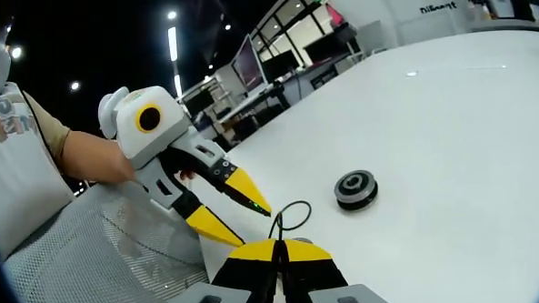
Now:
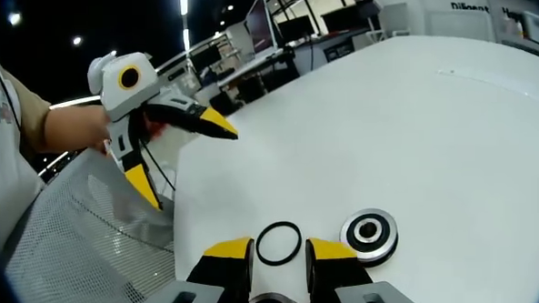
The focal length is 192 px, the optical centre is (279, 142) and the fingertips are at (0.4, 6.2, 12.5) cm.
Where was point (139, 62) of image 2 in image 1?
[159, 99]
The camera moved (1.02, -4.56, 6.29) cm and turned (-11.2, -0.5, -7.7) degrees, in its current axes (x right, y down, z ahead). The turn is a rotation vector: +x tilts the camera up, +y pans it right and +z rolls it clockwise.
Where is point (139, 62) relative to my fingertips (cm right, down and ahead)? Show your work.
Match in image 1: (159, 99)
Lens distortion: too large to triangulate
Depth ≈ 16.2 cm
Right of the camera ≈ -16.0 cm
Down from the camera ≈ -9.2 cm
From the fingertips = (right, down, depth) − fingertips = (-16.0, -9.2, 16.2) − (0.4, 6.2, 12.5) = (-16.4, -15.4, 3.7) cm
Between the fingers? no
